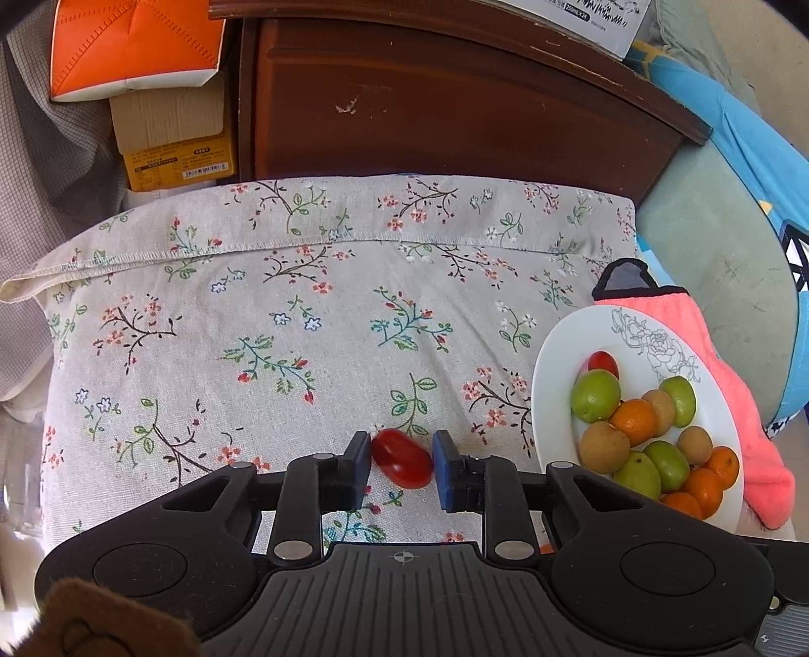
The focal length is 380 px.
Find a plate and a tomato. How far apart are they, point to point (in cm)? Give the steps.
Plate: pixel (647, 352), depth ≈ 24.4 cm
Tomato: pixel (400, 457), depth ≈ 15.8 cm
Gap across the image ≈ 19.0 cm
Depth gap = 24.4 − 15.8 = 8.6 cm
Distance = √(gap across the image² + depth gap²) = √(19.0² + 8.6²) = 20.9 cm
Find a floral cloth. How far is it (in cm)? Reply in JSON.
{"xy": [259, 322], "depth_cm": 20.0}
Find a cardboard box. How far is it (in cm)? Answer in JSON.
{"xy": [175, 135], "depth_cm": 27.9}
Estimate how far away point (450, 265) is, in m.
0.261
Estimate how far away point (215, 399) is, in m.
0.167
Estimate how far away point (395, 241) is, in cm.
26.4
